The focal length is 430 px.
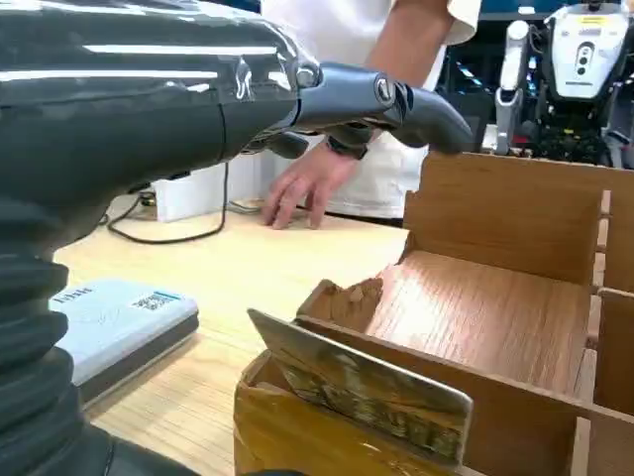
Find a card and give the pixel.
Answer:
(363, 385)

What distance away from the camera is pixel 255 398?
0.446 feet

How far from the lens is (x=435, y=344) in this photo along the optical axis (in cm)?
19.6

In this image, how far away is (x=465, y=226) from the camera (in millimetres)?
238

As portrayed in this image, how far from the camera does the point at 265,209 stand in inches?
23.38

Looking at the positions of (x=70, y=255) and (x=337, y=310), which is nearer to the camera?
(x=337, y=310)

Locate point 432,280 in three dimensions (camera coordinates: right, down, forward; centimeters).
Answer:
(6.4, 2.3, 23.2)

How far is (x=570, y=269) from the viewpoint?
21.7 centimetres

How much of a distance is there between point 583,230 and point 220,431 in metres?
0.208

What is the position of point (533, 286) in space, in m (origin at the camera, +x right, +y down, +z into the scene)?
(0.114, 0.025, 0.218)

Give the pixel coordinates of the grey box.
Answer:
(115, 322)

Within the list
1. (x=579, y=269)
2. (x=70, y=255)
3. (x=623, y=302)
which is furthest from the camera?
(x=70, y=255)

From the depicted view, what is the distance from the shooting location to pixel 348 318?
0.633 ft

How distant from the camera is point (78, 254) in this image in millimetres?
452

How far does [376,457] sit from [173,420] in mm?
139

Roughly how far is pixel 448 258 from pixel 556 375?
0.092 m

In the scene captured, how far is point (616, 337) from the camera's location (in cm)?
15.1

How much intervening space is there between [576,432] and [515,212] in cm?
13.6

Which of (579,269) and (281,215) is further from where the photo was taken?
(281,215)
